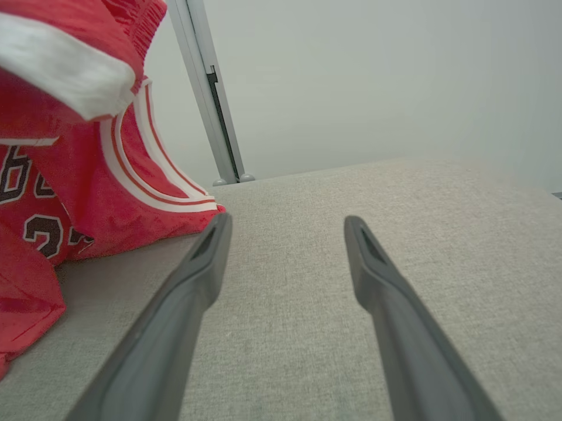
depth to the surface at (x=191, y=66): 59.6 cm
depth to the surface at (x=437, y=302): 20.0 cm
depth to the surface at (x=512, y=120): 64.2 cm
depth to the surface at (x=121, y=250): 30.0 cm
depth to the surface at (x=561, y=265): 20.8 cm
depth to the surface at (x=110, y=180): 24.3 cm
